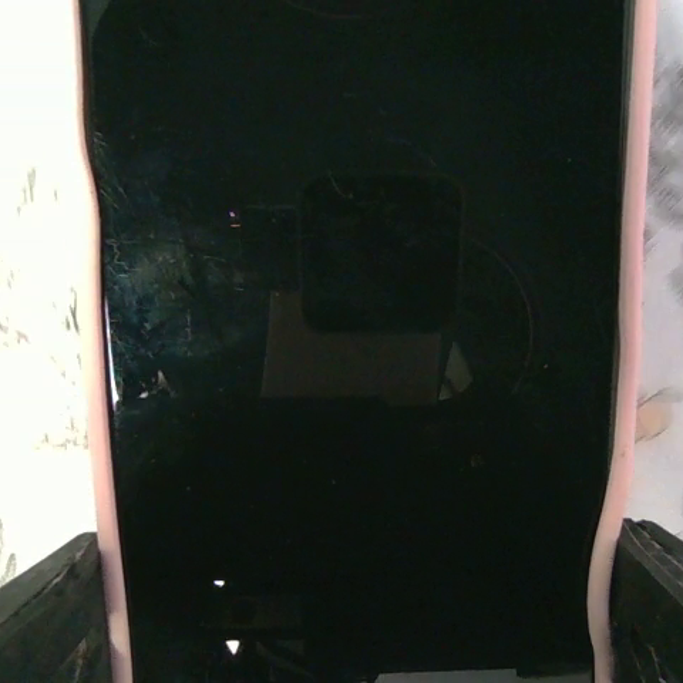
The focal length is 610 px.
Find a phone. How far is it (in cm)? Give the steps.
Pixel: (364, 155)
Edge pixels: (107, 341), (636, 341)
Size in pixels = 636 - 107 = 529 px
Physical size ≈ 6.8 cm
Depth = focal length * physical size / size in pixels = 610 * 6.8 / 529 = 7.8 cm
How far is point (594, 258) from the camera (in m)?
0.077
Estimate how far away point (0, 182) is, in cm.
12.6
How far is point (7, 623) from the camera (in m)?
0.066
